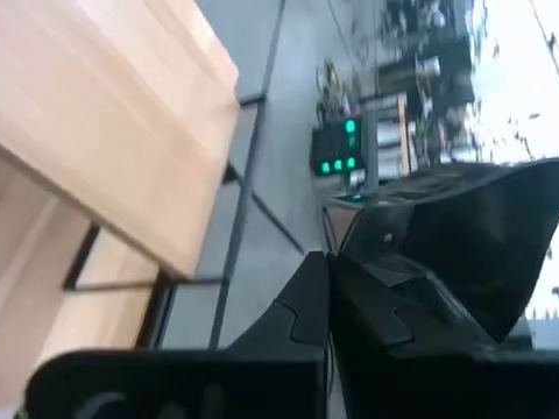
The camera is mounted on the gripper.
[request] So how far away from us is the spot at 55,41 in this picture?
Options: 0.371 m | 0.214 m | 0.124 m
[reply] 0.214 m
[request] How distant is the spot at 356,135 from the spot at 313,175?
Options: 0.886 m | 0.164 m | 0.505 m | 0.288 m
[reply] 0.505 m
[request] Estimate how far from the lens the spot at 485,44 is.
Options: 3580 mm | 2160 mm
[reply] 3580 mm
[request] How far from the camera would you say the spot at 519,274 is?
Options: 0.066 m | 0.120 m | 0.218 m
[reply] 0.120 m
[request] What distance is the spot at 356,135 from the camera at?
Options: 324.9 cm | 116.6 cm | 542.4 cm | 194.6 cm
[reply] 324.9 cm
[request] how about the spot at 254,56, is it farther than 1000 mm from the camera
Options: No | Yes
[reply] Yes
